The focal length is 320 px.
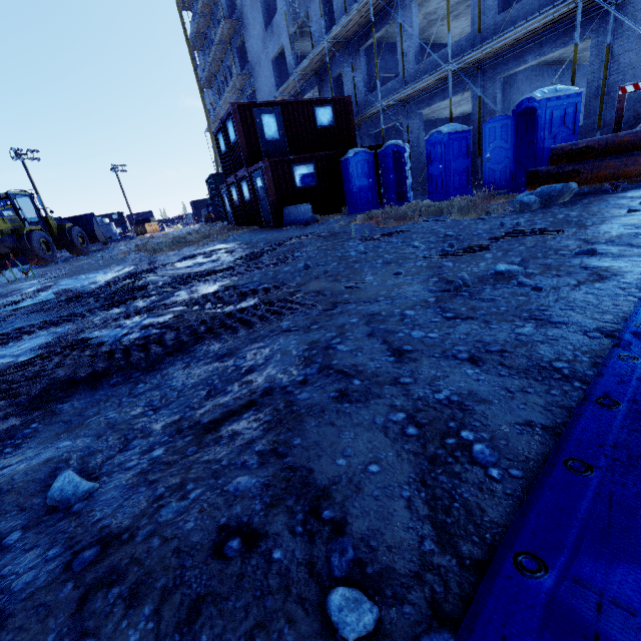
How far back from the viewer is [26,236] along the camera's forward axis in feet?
58.3

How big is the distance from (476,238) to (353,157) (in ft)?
31.9

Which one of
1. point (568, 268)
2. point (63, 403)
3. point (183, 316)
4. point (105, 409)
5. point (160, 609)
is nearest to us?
point (160, 609)

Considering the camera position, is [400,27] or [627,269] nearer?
[627,269]

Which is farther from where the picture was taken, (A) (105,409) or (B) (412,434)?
(A) (105,409)

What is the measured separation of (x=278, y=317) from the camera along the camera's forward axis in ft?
9.72

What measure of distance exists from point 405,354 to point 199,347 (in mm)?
1847

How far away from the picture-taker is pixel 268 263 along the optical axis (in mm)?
5836

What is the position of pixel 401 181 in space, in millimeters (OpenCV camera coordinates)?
(3508, -6036, 13945)

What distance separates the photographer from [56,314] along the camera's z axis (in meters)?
5.17

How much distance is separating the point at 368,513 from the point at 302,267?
4325 millimetres

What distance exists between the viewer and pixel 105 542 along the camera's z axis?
1067 mm

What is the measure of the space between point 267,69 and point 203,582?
34145 millimetres

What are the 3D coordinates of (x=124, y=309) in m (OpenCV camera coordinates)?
(-2.84, -0.15, 4.66)

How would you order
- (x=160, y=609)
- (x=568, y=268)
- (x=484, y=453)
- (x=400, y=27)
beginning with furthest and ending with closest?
(x=400, y=27)
(x=568, y=268)
(x=484, y=453)
(x=160, y=609)

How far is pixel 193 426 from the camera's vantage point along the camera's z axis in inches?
67.3

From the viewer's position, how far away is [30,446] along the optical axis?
6.41ft

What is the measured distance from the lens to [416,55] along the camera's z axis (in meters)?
14.3

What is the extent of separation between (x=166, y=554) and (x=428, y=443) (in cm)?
93

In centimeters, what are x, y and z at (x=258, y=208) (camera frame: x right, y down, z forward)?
(-287, -520, 1493)

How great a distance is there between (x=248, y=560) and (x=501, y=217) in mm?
6318

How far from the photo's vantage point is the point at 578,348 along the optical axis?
1586 mm
